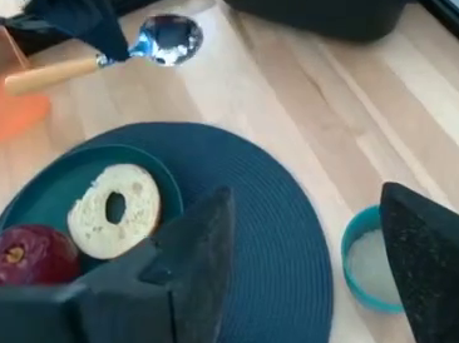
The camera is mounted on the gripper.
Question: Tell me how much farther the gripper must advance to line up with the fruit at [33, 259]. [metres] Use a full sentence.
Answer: Only counting the approach direction, the fruit at [33, 259] is forward of the fingertip plane by 0.200m.

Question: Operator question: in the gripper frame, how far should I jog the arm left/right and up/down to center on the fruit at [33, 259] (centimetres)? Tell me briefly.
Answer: The gripper should go 21.4cm left and 16.9cm down.

